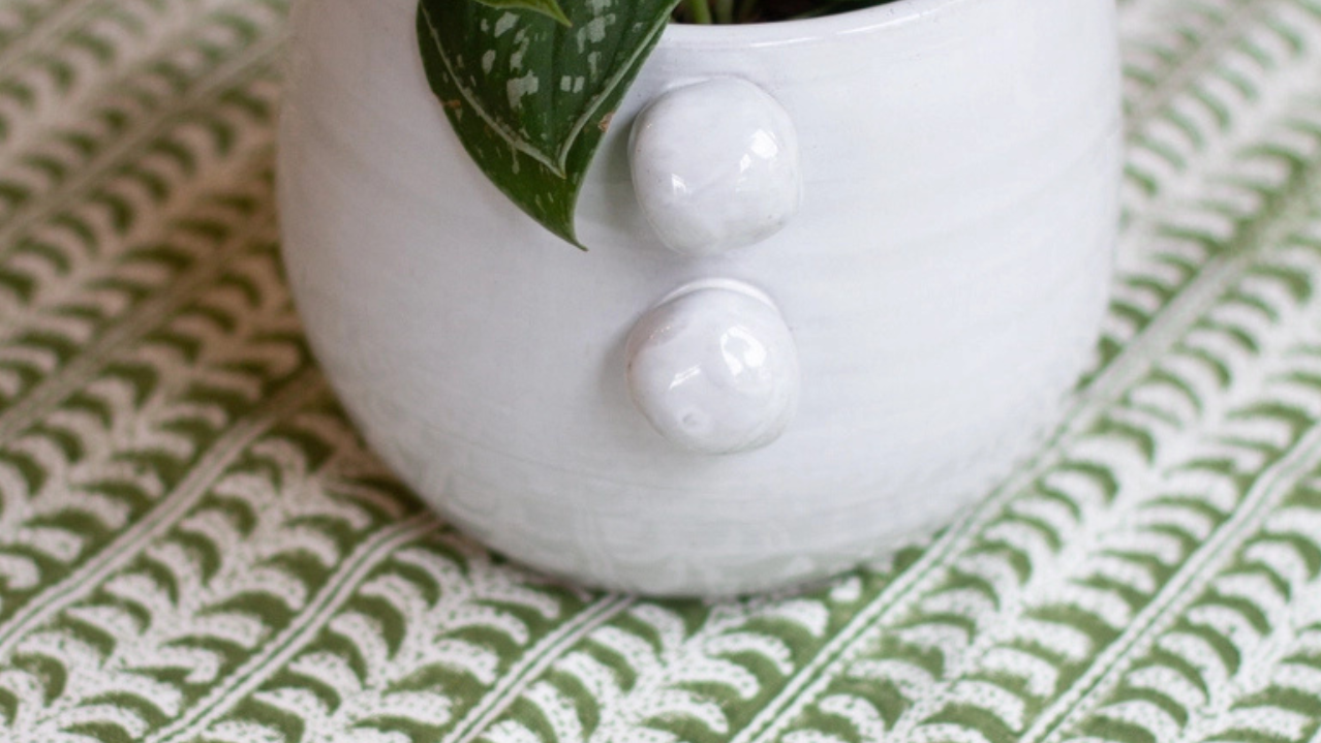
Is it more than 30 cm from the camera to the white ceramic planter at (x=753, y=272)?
Yes
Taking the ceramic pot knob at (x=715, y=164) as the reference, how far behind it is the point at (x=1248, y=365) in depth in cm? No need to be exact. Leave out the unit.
15
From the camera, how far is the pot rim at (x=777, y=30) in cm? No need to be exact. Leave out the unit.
52
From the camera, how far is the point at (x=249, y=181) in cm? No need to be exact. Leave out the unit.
71
